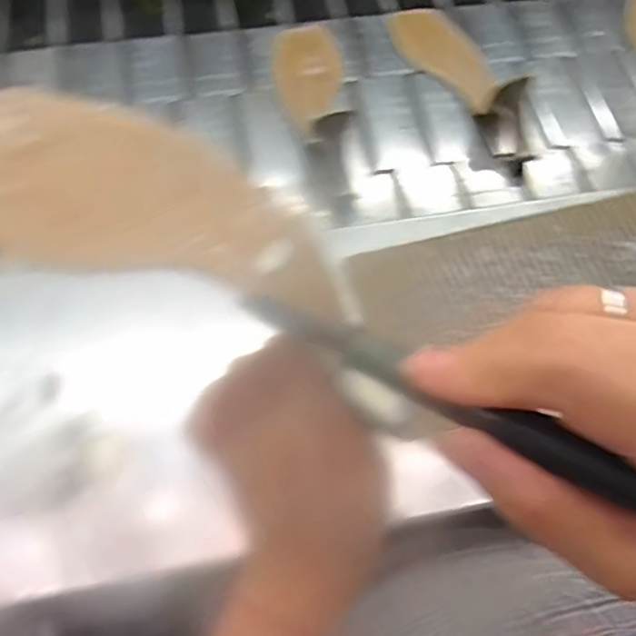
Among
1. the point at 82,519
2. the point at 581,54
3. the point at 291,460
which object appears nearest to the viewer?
the point at 291,460

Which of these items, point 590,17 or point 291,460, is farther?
point 590,17

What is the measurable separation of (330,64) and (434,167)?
0.547ft

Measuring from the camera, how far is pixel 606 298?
15.7cm

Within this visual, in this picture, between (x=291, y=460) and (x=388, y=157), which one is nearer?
(x=291, y=460)

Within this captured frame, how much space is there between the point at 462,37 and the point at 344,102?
0.547 feet

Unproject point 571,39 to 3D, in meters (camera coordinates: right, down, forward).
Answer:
(0.298, -0.328, 0.678)

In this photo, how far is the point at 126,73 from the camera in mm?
626

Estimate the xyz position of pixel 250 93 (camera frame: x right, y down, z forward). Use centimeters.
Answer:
(-7.3, -24.3, 62.2)

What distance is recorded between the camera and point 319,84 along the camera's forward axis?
2.052ft

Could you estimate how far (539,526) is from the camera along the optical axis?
0.148 m

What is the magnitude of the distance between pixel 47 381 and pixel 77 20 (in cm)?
45.3

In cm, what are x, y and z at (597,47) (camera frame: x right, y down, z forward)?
(33.1, -32.0, 68.2)

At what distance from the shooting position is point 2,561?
0.386 meters

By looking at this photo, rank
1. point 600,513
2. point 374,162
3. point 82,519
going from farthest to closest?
point 374,162
point 82,519
point 600,513

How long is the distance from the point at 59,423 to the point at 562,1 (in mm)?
727

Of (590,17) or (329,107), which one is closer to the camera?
(329,107)

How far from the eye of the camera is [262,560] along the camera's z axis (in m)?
0.249

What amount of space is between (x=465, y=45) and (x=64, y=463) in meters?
0.590

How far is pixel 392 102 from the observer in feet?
2.053

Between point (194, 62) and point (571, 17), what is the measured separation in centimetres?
45.4

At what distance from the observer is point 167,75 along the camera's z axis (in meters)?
0.631

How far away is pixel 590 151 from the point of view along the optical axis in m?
0.608
